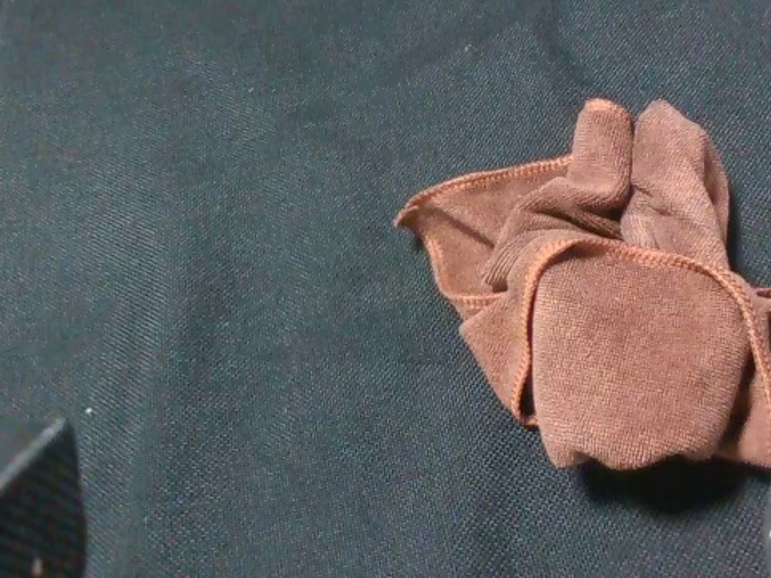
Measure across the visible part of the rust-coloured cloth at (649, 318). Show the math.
Actual span ≈ 14.8 cm
Opposite edges: (543, 162), (749, 464)
Span in pixels = √((749 − 543)² + (464 − 162)²) = 366 px
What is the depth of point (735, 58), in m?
0.451
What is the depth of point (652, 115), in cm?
38.9
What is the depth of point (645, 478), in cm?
35.7
